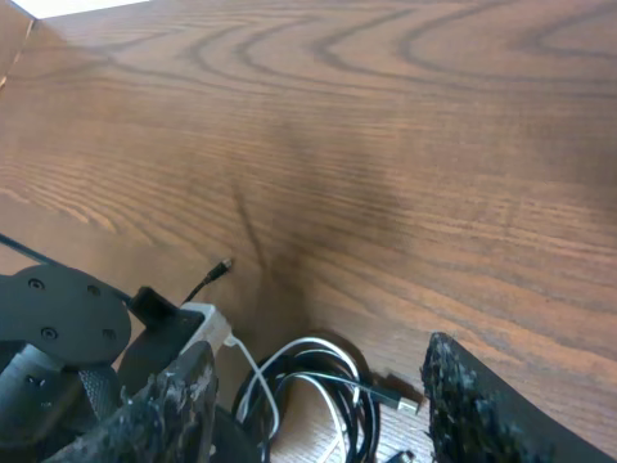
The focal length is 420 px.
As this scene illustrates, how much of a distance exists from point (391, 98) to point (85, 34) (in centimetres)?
59.8

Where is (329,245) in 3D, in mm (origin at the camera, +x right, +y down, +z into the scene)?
(18, 12, 360)

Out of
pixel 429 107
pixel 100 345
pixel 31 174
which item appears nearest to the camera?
pixel 100 345

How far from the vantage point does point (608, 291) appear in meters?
0.257

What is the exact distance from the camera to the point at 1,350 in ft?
0.517

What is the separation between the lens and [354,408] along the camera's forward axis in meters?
0.070

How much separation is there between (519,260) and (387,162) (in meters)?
0.132

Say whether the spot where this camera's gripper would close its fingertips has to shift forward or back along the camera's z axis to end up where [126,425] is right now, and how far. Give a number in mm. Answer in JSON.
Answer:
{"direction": "back", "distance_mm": 28}

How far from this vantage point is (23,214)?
2.040ft

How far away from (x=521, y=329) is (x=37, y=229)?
0.617 meters

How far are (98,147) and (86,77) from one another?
15.6 centimetres

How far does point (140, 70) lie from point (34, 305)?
0.498 meters

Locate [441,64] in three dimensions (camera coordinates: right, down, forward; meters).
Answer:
(0.116, -0.145, 0.360)

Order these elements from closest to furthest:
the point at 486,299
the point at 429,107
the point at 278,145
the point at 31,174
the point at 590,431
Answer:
the point at 590,431 → the point at 486,299 → the point at 429,107 → the point at 278,145 → the point at 31,174

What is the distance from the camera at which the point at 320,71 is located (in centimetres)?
42.4

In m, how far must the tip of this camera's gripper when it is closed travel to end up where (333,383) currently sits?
0.241

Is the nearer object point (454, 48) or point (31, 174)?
point (454, 48)

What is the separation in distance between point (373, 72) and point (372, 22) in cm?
6.1

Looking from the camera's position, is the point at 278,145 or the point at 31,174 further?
the point at 31,174

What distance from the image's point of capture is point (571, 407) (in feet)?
0.819

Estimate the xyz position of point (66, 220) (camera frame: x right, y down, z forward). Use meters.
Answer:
(-0.329, -0.015, 0.564)

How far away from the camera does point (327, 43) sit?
16.99 inches

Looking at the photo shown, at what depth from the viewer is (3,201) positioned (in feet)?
2.180

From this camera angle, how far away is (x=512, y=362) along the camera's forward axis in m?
0.271

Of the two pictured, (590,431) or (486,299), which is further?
(486,299)

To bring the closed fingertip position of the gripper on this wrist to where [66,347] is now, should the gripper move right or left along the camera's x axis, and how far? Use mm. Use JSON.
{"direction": "left", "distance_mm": 101}

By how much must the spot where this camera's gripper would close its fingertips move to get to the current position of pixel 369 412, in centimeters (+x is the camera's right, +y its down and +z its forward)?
(4.2, 9.0, 19.1)
